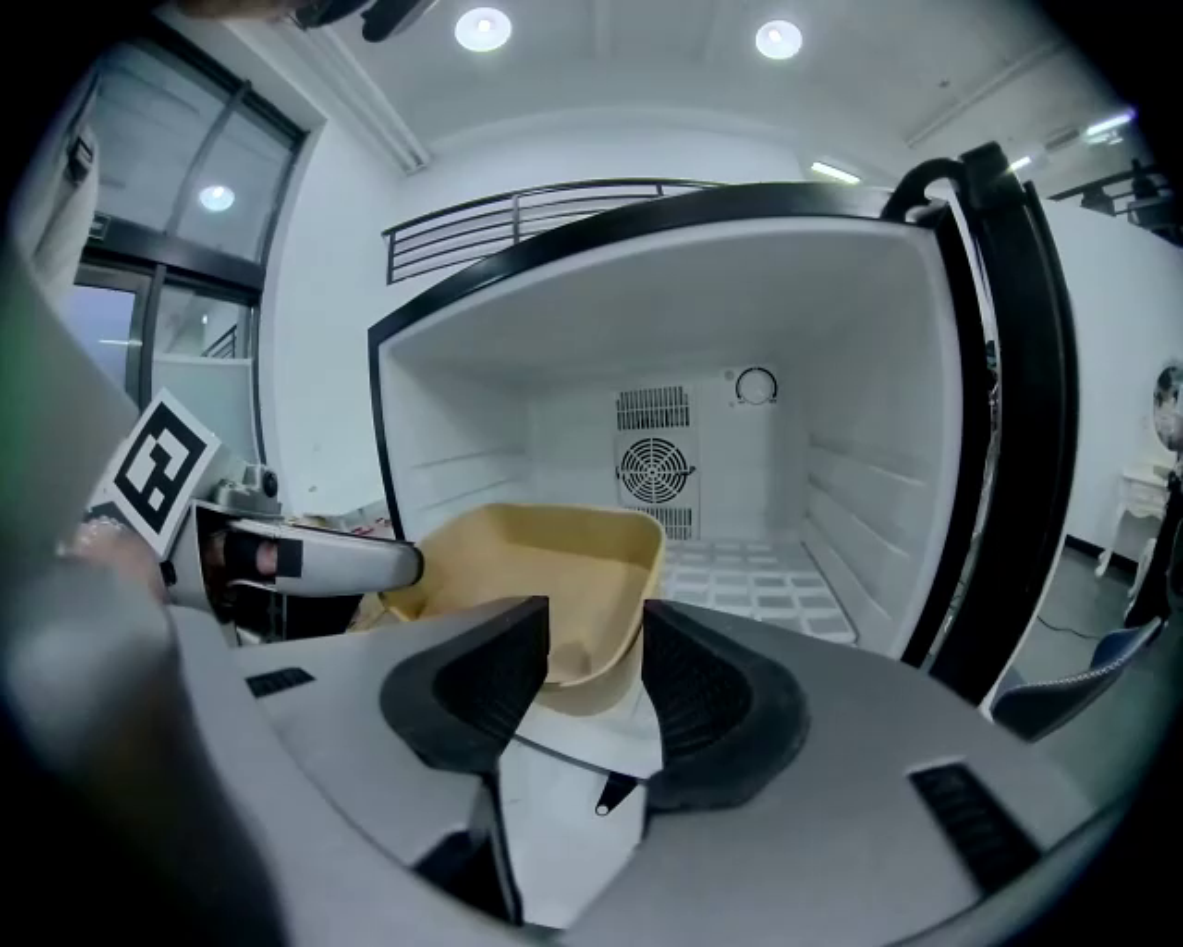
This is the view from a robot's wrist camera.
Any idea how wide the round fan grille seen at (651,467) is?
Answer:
About 8.3 centimeters
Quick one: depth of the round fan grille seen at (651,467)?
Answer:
About 33.0 centimeters
